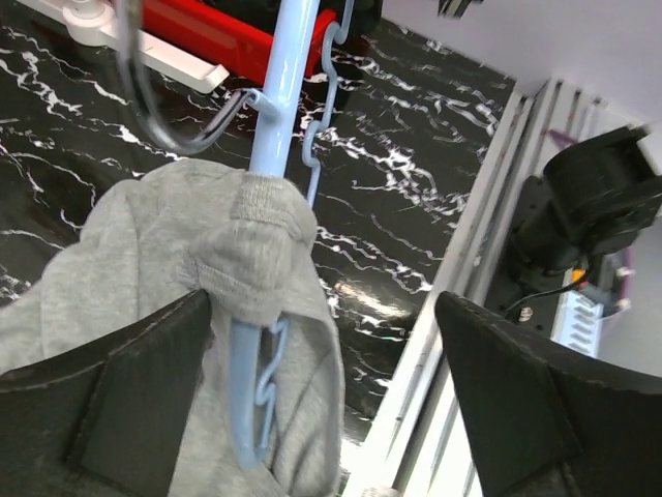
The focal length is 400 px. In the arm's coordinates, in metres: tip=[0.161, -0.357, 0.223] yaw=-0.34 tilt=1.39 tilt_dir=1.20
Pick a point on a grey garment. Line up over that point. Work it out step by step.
Grey garment: pixel (229, 232)
Where the gripper would land: (294, 390)
Offset right in the image ≈ -0.036 m
Offset up in the image ≈ 0.012 m
Image right, in the arm's axes = (cos(yaw), sin(yaw)) = (cos(-0.34), sin(-0.34)) = (0.943, -0.333)
Image up, in the arm's axes = (-sin(yaw), cos(yaw)) = (0.333, 0.943)
Move = offset right × image right + offset up × image up = -0.036 × (0.943, -0.333) + 0.012 × (0.333, 0.943) = (-0.030, 0.023) m
New position = tip + move = (0.161, -0.357) + (-0.030, 0.023) = (0.131, -0.334) m
Length of the move = √((-0.030)² + 0.023²) = 0.038 m
Lined up before the move (within 0.02 m)? 0.038 ≥ 0.02, so no
